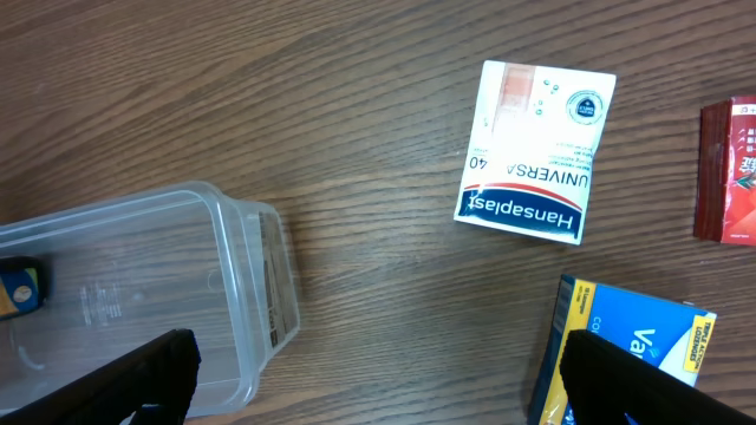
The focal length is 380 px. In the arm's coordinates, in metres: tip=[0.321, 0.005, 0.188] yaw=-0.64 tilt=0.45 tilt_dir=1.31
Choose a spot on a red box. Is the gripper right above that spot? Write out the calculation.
Red box: pixel (725, 210)
Where the gripper would land: (422, 254)
Offset right in the image ≈ 0.182 m
Offset up in the image ≈ 0.035 m
Image right, in the arm's axes = (cos(yaw), sin(yaw)) = (cos(-0.64), sin(-0.64)) = (0.802, -0.597)
Image up, in the arm's axes = (-sin(yaw), cos(yaw)) = (0.597, 0.802)
Move = offset right × image right + offset up × image up = 0.182 × (0.802, -0.597) + 0.035 × (0.597, 0.802) = (0.167, -0.081) m
Goal = tip + move = (0.321, 0.005) + (0.167, -0.081) = (0.488, -0.076) m
Distance to move = √(0.167² + (-0.081)²) = 0.186 m
Lined up (within 0.02 m)? 0.186 ≥ 0.02, so no
